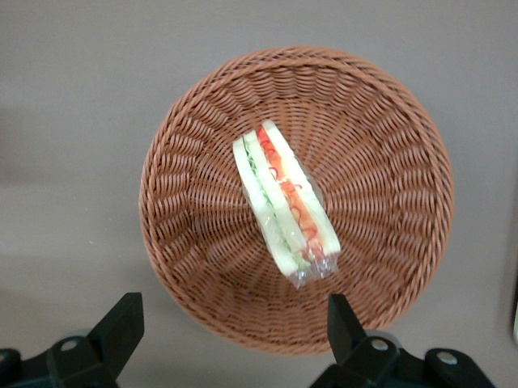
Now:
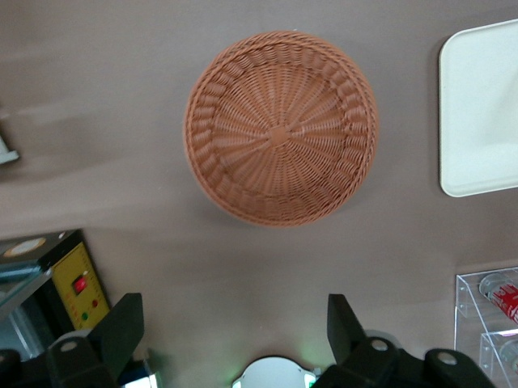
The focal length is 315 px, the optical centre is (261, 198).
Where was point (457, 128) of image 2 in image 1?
out of view
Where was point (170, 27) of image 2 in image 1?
[170, 19]
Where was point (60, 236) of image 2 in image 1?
out of view
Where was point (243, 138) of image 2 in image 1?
[236, 197]
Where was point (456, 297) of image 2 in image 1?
out of view
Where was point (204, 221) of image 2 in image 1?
[145, 309]
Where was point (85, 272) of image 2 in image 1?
out of view
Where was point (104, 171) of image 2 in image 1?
[11, 198]
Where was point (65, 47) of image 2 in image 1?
out of view
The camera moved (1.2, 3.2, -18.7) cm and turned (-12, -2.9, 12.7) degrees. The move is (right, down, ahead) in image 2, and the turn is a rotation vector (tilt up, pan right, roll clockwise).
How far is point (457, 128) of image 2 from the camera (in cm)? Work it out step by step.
Match in image 1: out of view, so can't triangulate
Depth by eye: about 51.5 cm
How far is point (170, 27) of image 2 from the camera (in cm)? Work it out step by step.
Match in image 1: (170, 19)
Lens distortion: small
Without the rotation = (170, 19) rotated by (12, 2.9, -12.7) degrees = (125, -49)
Shift in y = -49 - 27 = -76 px
Pixels from centre = -49 - 198 = -247 px
Depth = (focal length * move down - pixels from centre * move ahead) / shift = (315 * 3.2 - (-247) * (-18.7)) / (-76) = (1008 - 4618.9) / (-76) = -3610.9 / (-76) = 47.5 cm
